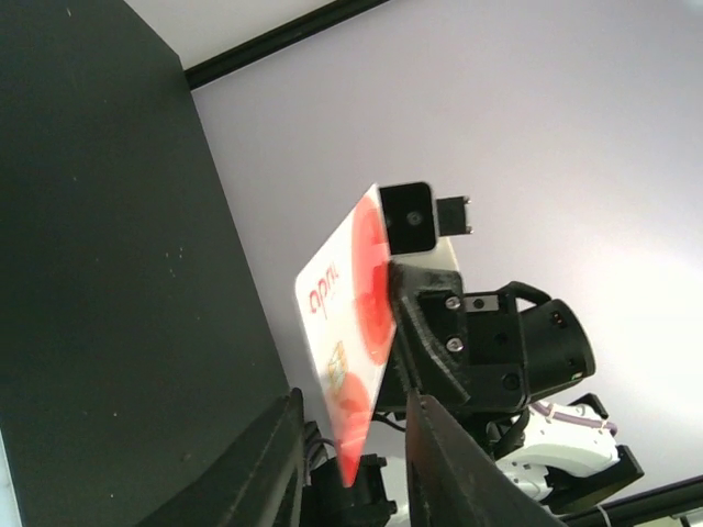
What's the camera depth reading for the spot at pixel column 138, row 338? 16.0 inches
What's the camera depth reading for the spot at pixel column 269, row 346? 28.2 inches
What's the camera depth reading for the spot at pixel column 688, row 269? 28.3 inches
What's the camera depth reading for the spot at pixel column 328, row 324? 3.6 inches
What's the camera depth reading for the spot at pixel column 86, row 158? 16.8 inches
